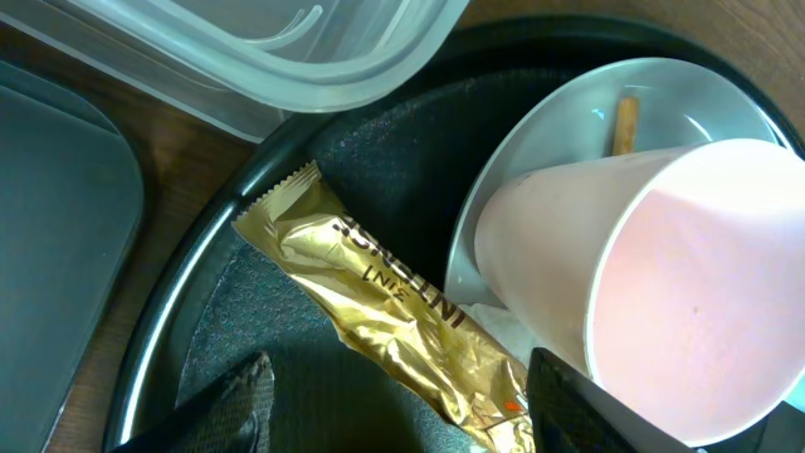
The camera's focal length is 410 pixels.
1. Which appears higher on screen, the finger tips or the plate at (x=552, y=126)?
The plate at (x=552, y=126)
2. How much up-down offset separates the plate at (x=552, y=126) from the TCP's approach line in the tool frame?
Up: 0.035 meters
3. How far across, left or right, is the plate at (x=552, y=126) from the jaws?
Right: 0.063 meters
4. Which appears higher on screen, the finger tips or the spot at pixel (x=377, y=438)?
The finger tips
